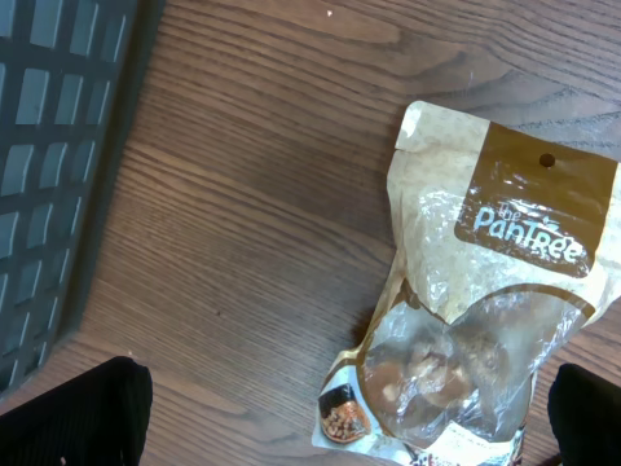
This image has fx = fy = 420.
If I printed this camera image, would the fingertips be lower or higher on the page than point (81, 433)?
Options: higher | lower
higher
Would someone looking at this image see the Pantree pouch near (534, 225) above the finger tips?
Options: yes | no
yes
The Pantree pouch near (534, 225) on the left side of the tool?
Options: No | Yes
No
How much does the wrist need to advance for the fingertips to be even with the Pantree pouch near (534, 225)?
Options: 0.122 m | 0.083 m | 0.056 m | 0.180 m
0.122 m
